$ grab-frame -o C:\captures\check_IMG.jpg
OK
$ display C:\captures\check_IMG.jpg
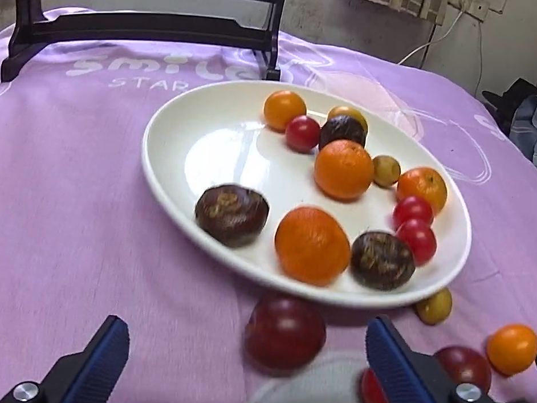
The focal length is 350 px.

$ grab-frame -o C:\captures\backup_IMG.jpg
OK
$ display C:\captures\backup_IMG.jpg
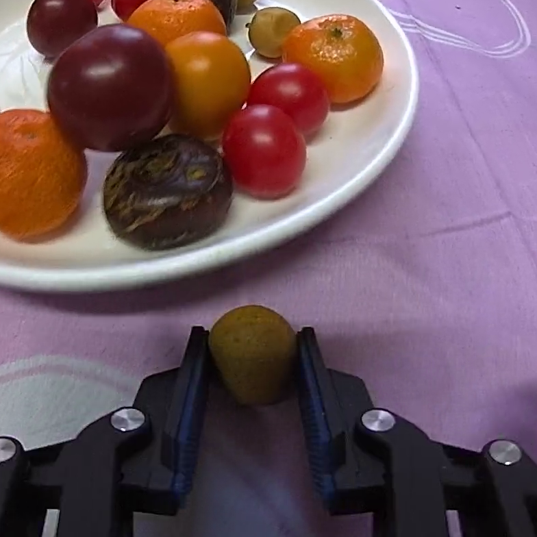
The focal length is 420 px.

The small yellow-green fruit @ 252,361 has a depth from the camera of 0.106 m.
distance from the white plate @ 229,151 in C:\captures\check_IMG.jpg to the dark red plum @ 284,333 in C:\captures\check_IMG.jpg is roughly 0.171 m
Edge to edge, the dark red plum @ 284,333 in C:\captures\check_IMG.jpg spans 0.037 m.
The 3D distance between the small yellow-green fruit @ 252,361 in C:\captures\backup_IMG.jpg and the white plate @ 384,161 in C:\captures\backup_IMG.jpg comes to 0.072 m.
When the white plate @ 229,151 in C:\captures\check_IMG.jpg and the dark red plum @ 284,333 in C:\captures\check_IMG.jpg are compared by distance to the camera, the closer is the dark red plum.
